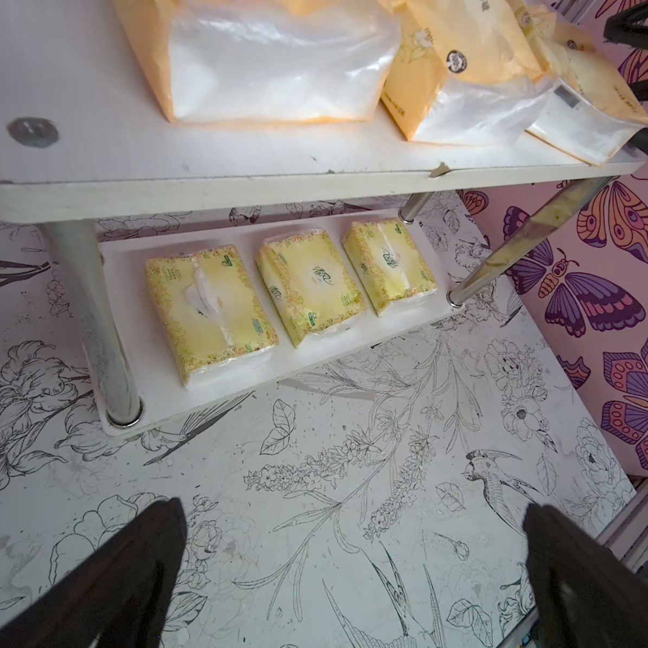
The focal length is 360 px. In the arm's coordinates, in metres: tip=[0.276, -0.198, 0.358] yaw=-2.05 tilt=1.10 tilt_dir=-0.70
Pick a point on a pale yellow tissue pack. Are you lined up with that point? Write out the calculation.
Pale yellow tissue pack: pixel (201, 289)
Where the gripper would land if lowered vertically: (218, 561)
Gap right in the image ≈ -0.069 m
Gap up in the image ≈ 0.212 m
Image right, in the arm's axes = (cos(yaw), sin(yaw)) = (cos(-2.05), sin(-2.05)) = (-0.461, -0.887)
Image up, in the arm's axes = (-sin(yaw), cos(yaw)) = (0.887, -0.461)
Move = gap right × image right + gap up × image up = -0.069 × (-0.461, -0.887) + 0.212 × (0.887, -0.461) = (0.220, -0.037) m
New position = tip + move = (0.276, -0.198) + (0.220, -0.037) = (0.496, -0.235) m
Length of the move = √(0.220² + (-0.037)²) = 0.223 m
Lined up (within 0.02 m)? 0.223 ≥ 0.02, so no
